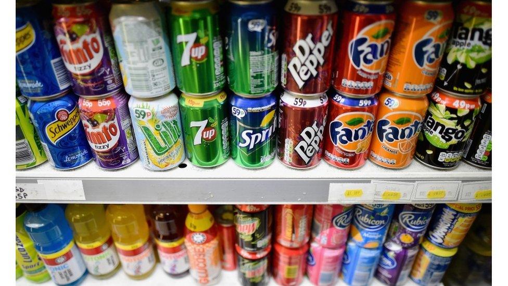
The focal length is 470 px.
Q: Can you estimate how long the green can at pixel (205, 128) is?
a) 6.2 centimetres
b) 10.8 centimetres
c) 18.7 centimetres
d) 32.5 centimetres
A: b
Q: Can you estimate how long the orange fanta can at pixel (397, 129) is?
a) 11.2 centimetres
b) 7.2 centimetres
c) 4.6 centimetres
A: a
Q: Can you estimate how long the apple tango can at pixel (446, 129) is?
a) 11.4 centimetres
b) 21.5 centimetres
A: a
